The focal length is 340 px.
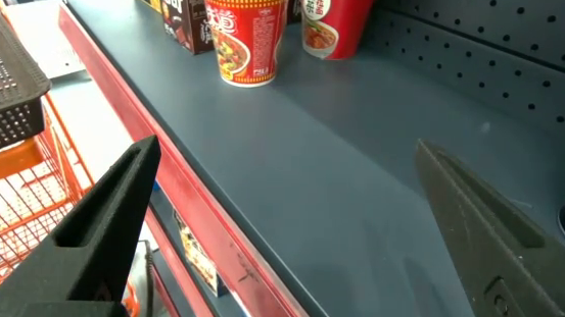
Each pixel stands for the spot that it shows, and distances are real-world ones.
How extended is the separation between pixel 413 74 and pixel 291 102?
16.7cm

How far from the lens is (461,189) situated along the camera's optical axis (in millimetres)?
98

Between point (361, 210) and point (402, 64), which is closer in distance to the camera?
point (361, 210)

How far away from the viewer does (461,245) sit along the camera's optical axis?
0.317 feet

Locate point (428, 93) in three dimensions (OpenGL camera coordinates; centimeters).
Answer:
(16.7, 7.5, -39.0)

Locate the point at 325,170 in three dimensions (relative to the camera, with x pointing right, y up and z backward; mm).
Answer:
(37, -11, -295)

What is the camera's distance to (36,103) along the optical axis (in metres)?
0.444

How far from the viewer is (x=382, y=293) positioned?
0.221 meters

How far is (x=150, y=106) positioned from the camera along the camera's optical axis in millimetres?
359

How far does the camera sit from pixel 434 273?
233 millimetres

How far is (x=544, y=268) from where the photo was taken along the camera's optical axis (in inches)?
2.88

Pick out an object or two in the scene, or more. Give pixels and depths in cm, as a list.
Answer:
- bare shelf board [349, 178]: 29.0 cm
- cup noodles [245, 25]: 33.9 cm

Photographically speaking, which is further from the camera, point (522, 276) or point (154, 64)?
point (154, 64)

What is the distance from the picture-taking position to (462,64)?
1.320ft

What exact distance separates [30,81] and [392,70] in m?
0.497

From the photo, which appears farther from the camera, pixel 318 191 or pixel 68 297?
pixel 318 191

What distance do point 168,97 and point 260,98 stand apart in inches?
4.07

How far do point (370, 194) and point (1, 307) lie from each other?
9.96 inches
